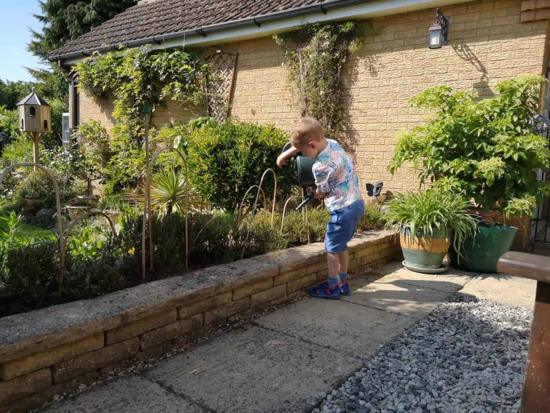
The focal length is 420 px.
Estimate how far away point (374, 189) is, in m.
5.648
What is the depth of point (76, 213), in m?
6.777
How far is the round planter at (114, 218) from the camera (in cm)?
612.9
